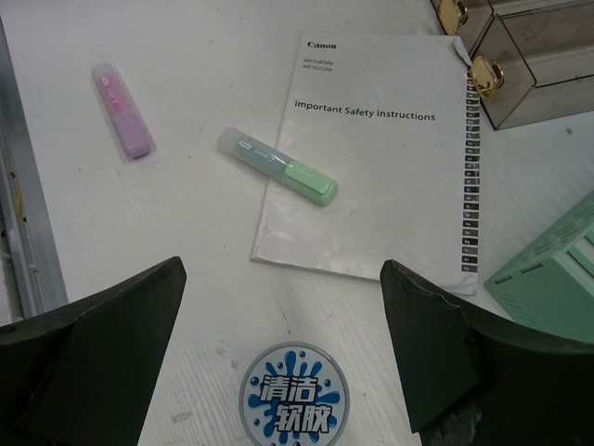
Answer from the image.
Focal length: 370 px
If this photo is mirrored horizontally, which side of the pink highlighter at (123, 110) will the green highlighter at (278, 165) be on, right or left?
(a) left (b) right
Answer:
(a) left
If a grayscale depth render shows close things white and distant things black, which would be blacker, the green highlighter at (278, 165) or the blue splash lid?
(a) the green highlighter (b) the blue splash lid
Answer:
(a) the green highlighter
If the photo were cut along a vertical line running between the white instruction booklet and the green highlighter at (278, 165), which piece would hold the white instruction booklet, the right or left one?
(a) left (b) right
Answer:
(b) right
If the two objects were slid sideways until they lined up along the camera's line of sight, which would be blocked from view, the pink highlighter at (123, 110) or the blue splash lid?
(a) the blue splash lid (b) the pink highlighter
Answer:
(b) the pink highlighter
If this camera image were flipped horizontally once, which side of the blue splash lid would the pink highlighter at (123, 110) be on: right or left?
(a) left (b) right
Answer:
(b) right
